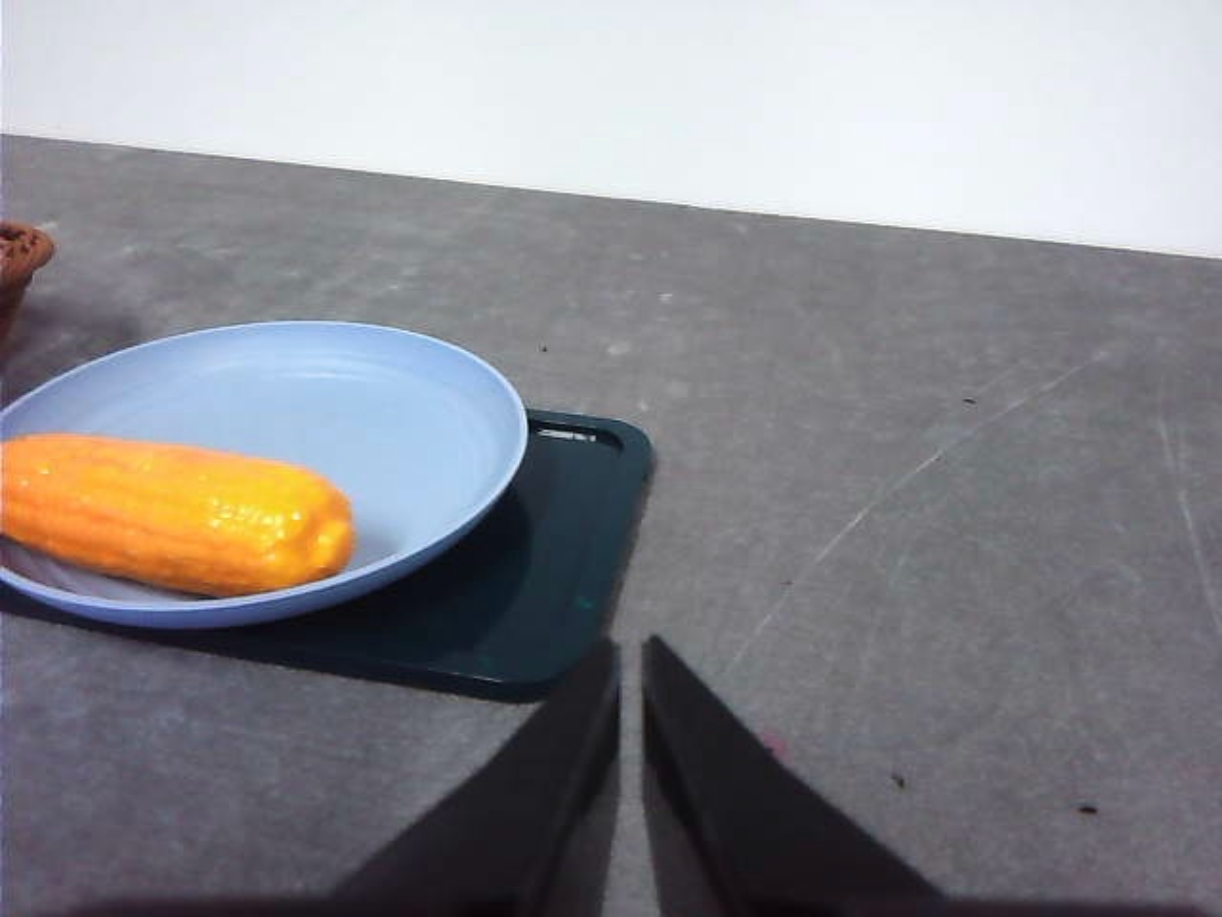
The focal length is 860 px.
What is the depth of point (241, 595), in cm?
27.2
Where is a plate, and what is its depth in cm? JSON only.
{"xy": [392, 411], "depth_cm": 39.1}
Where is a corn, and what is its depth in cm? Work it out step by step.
Location: (176, 516)
Edge pixels: (162, 585), (185, 446)
Apparent size = √((185 − 162)² + (585 − 446)²) = 141 px
Actual size ≈ 4.6 cm
Distance = focal length × actual size ÷ apparent size = 860 × 4.6 ÷ 141 = 28.1 cm
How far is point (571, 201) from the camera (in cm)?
71.9
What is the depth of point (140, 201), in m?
0.652
